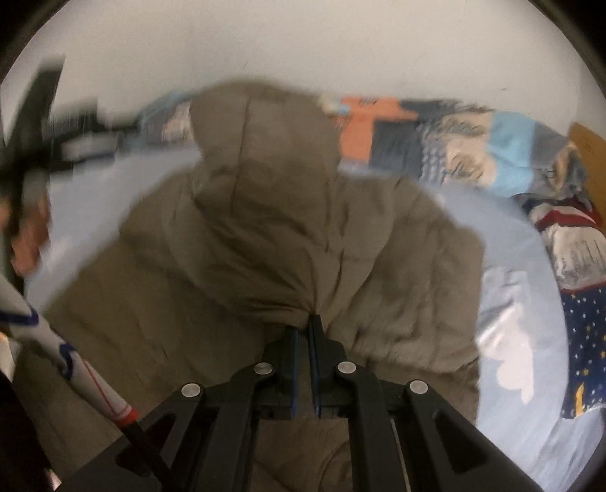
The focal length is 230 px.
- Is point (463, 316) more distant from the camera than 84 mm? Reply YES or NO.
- YES
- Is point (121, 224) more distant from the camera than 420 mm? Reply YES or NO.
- NO
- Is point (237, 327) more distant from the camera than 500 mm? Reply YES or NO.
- NO
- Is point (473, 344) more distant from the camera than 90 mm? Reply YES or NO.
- YES
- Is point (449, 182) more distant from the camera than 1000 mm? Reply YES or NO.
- NO
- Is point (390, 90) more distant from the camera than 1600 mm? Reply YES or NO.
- NO
